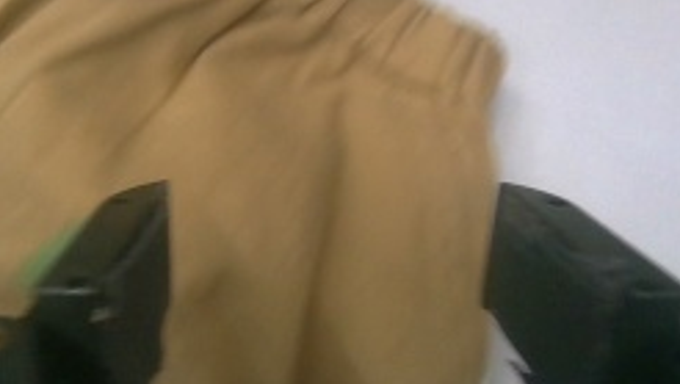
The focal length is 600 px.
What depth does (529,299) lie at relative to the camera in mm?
88

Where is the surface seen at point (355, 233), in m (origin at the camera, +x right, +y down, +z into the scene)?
(0.004, 0.013, 0.190)

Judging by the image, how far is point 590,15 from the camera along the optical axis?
260 mm

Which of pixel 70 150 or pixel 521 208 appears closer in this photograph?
pixel 521 208

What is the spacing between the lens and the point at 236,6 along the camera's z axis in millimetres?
231

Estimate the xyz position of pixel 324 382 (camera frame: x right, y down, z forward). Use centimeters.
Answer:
(-0.5, 5.2, 16.4)

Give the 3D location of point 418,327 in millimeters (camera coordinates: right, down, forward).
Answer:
(22, 39, 175)

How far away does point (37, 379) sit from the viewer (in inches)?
2.30

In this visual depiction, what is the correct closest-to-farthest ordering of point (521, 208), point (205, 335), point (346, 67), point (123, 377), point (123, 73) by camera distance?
point (123, 377) < point (521, 208) < point (205, 335) < point (123, 73) < point (346, 67)

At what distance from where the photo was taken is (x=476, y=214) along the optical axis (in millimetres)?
198

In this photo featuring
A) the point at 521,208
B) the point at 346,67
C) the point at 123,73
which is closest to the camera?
the point at 521,208

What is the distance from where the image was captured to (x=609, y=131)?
8.81 inches

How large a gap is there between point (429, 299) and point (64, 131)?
119mm

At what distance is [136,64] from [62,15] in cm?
3.0

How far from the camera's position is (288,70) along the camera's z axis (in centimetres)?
22.3

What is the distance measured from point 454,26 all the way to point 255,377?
162mm

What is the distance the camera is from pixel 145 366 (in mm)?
81

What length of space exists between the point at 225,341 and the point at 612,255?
0.105 metres

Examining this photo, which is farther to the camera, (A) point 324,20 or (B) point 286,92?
(A) point 324,20

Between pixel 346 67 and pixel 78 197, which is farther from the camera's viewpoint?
pixel 346 67

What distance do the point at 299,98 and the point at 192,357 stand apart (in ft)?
0.336

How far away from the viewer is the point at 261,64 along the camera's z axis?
21.7 cm

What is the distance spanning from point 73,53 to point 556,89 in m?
0.173
